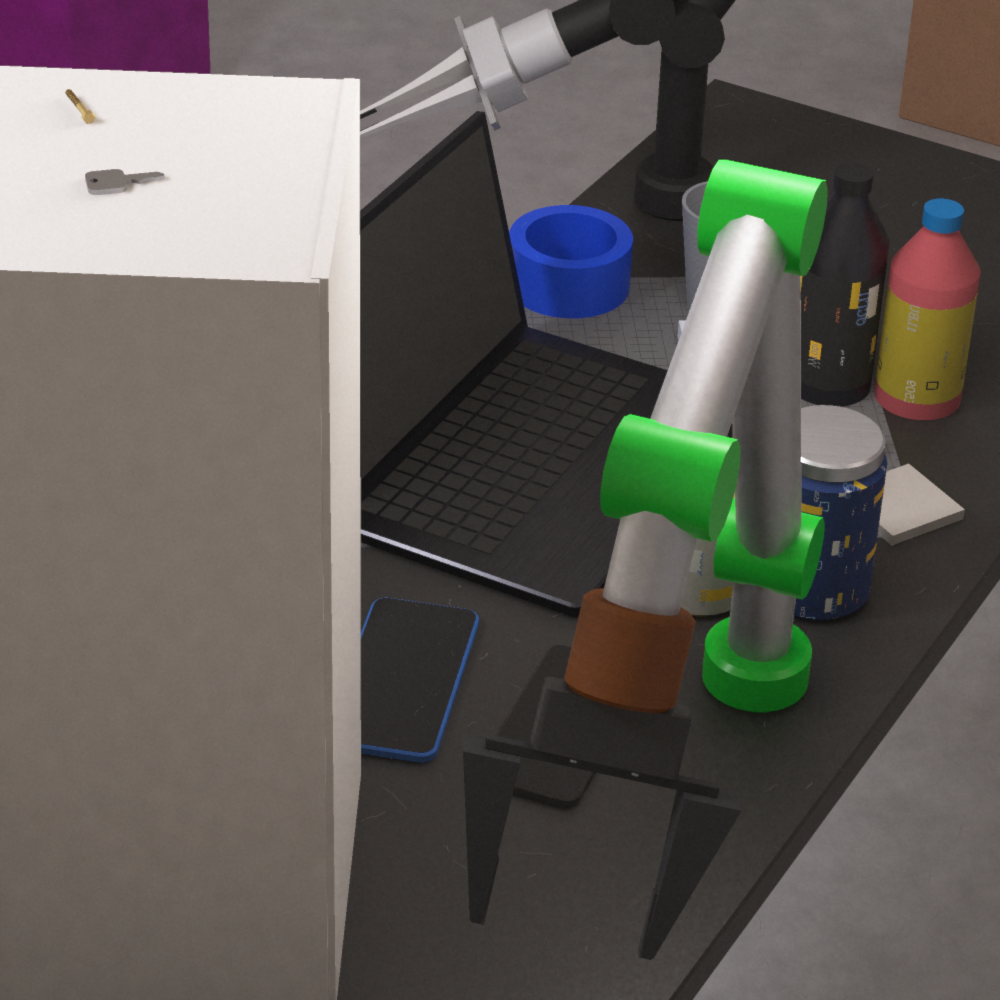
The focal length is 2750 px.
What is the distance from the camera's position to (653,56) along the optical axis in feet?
14.426

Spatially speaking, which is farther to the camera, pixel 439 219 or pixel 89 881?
pixel 439 219

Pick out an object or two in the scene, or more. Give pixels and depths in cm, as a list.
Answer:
- key [116,180]: 140.0 cm

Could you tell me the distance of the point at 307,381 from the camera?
53.76 inches

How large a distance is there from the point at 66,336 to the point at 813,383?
926mm

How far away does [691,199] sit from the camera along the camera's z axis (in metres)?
2.237

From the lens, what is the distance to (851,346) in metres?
2.133

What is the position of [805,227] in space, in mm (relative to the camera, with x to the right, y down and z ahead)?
(170, -151, 1527)

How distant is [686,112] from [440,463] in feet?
1.506

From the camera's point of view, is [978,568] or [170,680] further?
[978,568]

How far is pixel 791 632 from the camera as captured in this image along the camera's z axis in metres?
1.860

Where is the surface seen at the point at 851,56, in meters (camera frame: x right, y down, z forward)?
(0.565, -0.712, 4.417)

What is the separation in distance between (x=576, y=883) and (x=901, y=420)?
58.8cm

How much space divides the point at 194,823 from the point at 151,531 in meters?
0.205

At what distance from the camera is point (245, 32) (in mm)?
4425

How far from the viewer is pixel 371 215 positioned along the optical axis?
2.011 m

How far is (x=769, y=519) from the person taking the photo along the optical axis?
176.1 centimetres

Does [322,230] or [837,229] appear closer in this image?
[322,230]
